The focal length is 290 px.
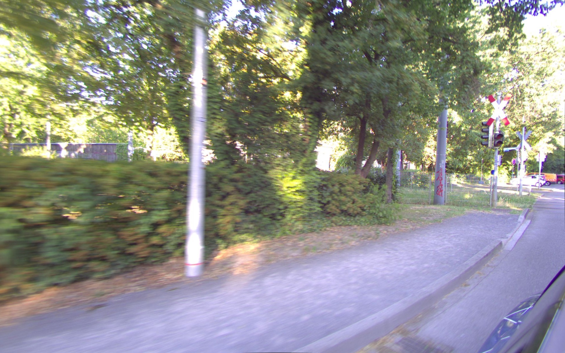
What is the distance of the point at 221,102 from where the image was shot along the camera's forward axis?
4.85m

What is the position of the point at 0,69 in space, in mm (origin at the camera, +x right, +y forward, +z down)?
(-4671, 4897, -1675)

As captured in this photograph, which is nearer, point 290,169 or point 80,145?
point 290,169

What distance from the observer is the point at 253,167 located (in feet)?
15.7

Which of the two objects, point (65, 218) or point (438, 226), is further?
point (438, 226)

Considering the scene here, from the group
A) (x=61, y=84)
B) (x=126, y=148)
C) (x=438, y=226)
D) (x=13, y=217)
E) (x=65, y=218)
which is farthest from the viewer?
(x=438, y=226)

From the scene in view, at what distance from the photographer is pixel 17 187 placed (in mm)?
2593

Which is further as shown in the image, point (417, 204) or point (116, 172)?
point (417, 204)

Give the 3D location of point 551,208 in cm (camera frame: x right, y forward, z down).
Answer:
(1130, 1211, 140)

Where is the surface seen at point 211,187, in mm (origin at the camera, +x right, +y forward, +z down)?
(-1036, 4477, 206)

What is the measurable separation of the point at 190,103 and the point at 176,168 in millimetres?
1810

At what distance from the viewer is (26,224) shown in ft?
8.74

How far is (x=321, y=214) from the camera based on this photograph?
636cm

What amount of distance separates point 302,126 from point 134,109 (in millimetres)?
4949

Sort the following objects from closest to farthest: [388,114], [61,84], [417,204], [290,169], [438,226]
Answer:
1. [290,169]
2. [61,84]
3. [438,226]
4. [388,114]
5. [417,204]

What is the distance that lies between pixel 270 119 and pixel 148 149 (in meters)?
2.24

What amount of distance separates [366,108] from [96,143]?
28.0 m

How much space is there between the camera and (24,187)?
2.62 m

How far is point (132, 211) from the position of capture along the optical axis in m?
3.53

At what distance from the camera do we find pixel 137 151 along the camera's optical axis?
177 inches

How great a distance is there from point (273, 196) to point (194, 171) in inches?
69.8

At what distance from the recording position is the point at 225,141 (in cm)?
493

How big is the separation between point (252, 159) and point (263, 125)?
0.57 m
